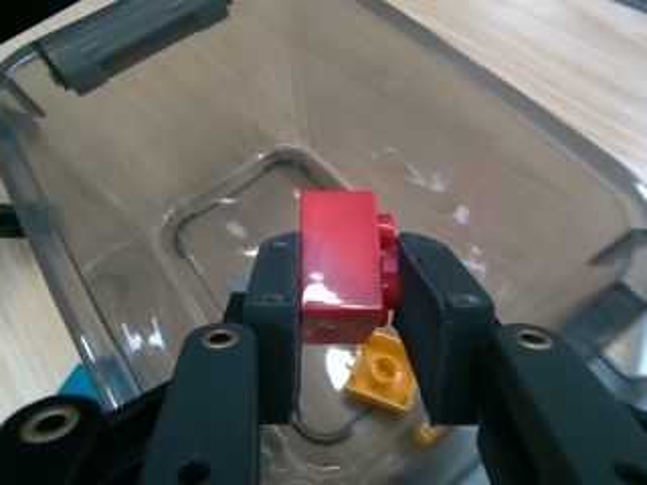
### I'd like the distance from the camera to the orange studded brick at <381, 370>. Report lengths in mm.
221 millimetres

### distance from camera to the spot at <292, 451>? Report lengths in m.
0.222 metres

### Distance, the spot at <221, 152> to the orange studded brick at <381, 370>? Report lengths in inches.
7.0 inches

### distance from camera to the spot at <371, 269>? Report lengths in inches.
3.8 inches

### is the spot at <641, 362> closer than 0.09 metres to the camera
no

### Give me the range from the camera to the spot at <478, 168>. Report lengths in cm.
19.4 centimetres

